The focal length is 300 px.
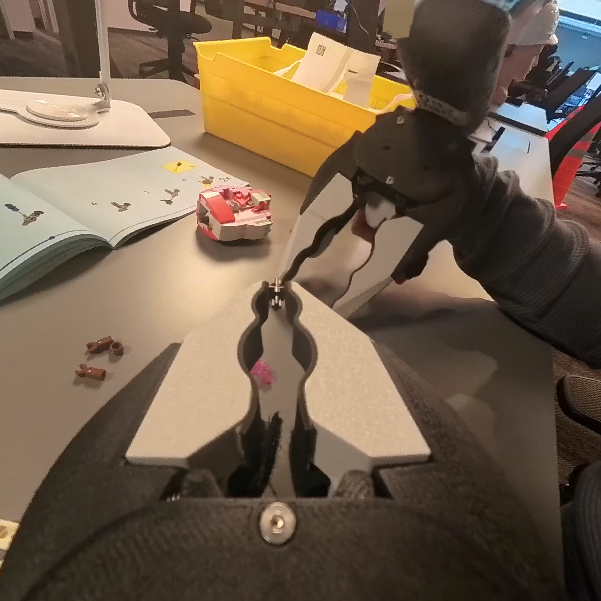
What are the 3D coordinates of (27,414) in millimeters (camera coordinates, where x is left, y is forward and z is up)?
(134, 138, -56)

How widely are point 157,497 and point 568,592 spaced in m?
0.29

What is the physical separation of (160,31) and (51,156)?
2909 millimetres

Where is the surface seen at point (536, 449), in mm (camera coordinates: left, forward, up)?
(-158, 211, -102)

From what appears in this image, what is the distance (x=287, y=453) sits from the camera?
0.16 meters

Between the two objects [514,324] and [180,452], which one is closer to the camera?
[180,452]

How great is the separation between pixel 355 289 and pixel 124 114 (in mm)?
434

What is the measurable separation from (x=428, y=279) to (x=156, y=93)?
56.4 cm

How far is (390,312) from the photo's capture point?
276 mm

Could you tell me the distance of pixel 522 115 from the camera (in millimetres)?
1561

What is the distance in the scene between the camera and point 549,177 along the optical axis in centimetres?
81.8

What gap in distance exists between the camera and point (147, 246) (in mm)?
250

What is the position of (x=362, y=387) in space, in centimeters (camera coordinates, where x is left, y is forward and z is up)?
(-1.6, 8.1, -2.3)

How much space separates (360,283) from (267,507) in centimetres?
18.0

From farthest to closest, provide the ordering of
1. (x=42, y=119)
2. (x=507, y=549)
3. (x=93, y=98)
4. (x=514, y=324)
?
(x=93, y=98) → (x=42, y=119) → (x=514, y=324) → (x=507, y=549)

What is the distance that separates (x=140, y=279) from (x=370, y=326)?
184mm

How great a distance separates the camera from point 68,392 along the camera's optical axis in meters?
0.15

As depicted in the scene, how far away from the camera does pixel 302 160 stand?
0.44 m

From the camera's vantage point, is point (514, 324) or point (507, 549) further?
point (514, 324)

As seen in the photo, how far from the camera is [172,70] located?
235.0 cm

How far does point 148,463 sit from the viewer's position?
0.06 metres

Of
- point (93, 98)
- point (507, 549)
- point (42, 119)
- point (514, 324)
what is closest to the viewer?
point (507, 549)
